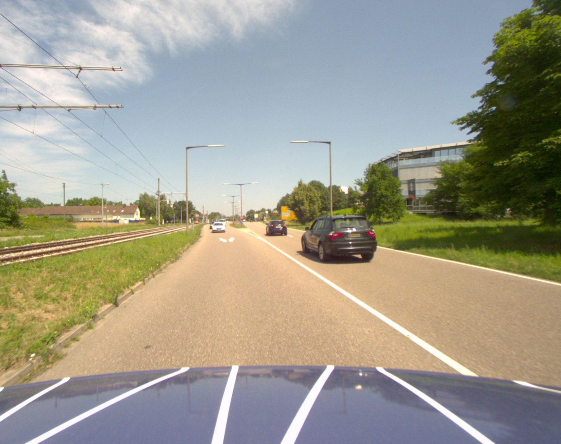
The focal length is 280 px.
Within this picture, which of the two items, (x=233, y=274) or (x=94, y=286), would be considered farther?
(x=233, y=274)

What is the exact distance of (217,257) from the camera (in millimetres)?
13000

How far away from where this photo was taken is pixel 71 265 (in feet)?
20.6

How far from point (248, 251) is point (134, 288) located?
8.89 metres

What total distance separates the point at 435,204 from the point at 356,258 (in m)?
52.9

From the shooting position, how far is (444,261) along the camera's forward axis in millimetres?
11013

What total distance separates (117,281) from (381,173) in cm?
4433

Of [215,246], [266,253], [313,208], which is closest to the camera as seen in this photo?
[266,253]

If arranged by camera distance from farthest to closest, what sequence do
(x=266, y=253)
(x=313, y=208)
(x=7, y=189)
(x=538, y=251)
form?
(x=313, y=208) → (x=7, y=189) → (x=266, y=253) → (x=538, y=251)

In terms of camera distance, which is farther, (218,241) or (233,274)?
(218,241)

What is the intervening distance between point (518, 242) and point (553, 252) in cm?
268

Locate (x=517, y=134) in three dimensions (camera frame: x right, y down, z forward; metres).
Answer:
(8.54, -3.24, 12.06)

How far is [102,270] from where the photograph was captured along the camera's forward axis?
680 centimetres

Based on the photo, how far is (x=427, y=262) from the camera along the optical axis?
10.9 m

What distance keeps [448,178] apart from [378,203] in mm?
16267

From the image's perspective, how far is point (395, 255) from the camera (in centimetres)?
822

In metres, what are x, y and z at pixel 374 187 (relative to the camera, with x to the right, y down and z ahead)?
(13.46, -5.12, 45.26)

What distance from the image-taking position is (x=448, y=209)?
62.1m

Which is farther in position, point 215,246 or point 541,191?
point 215,246

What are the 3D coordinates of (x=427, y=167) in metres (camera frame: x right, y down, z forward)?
(29.92, -11.50, 65.46)

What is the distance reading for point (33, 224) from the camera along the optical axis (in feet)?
119

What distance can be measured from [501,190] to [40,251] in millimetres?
19554

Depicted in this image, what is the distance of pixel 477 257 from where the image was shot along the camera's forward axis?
36.2 ft
